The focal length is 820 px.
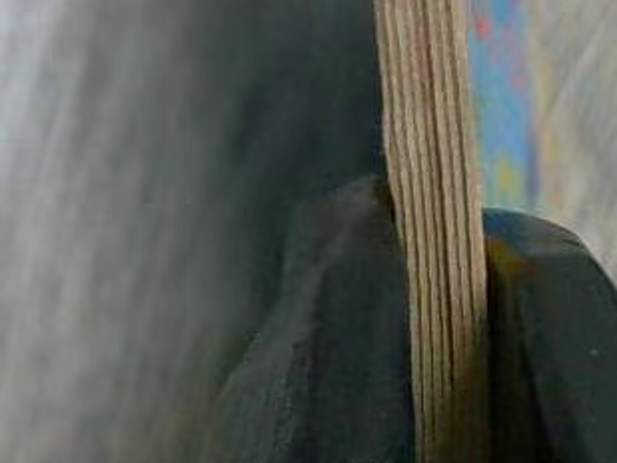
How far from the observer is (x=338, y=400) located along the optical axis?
0.204 ft

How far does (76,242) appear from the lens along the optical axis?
13.0 cm

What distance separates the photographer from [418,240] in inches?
3.09

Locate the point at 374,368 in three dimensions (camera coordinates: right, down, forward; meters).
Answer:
(0.005, 0.011, 0.064)

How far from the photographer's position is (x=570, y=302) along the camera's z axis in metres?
0.069

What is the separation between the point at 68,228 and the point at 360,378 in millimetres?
79

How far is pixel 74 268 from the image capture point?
12.9 cm

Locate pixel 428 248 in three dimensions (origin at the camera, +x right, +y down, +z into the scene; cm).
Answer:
(1.2, 0.2, 7.8)

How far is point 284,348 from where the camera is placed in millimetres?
68

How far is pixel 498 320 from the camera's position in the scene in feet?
0.244

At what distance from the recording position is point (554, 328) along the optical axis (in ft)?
0.220

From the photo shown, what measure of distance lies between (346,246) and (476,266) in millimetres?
13

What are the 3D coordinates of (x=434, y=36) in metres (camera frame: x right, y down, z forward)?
(0.013, -0.020, 0.080)

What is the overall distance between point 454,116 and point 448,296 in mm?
18

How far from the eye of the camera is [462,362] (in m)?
0.077
